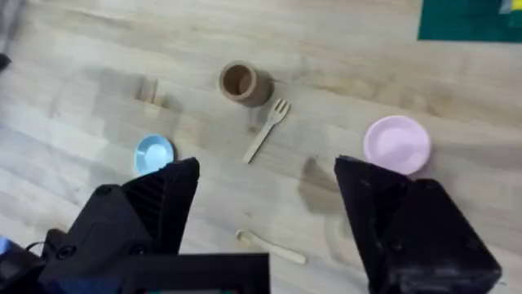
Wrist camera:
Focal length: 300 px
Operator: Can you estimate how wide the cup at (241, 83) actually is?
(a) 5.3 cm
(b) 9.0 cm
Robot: a
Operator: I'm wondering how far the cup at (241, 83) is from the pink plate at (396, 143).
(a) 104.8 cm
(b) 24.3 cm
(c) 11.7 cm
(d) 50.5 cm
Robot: b
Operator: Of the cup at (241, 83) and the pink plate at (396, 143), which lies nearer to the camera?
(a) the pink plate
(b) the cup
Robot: a
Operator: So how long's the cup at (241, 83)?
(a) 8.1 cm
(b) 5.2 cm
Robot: a
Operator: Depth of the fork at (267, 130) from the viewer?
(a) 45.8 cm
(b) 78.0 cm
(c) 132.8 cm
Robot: a
